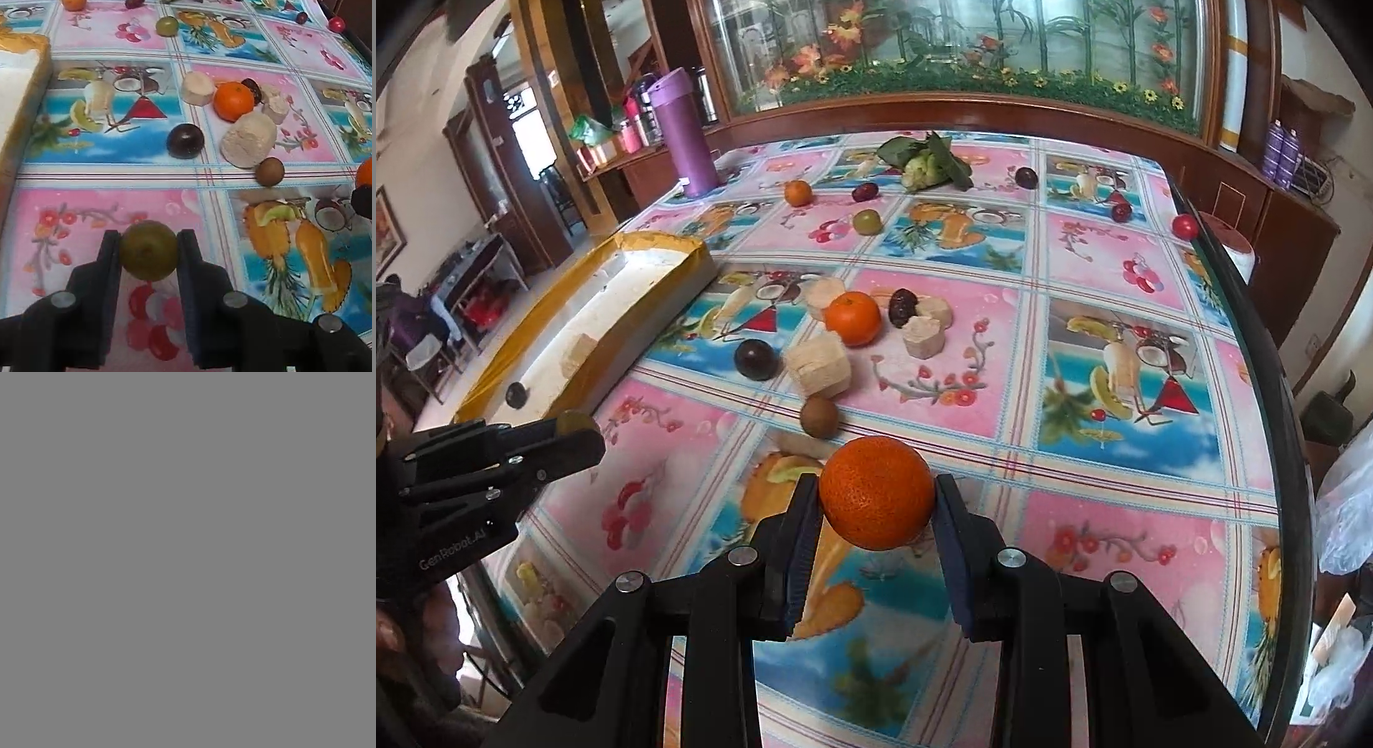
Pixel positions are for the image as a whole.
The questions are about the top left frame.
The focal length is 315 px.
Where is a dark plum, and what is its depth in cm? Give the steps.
Location: (186, 141)
Edges: (166, 141), (204, 141)
Span in pixels = 204 - 166 = 38 px
Actual span: about 2.8 cm
Distance from the camera = focal length * actual span / span in pixels = 315 * 2.8 / 38 = 23.2 cm
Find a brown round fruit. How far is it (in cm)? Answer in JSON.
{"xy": [269, 172], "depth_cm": 21.3}
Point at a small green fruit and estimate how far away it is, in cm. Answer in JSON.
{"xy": [148, 250], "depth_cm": 10.6}
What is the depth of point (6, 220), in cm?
18.4
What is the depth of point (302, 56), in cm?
36.8
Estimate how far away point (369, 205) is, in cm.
14.5
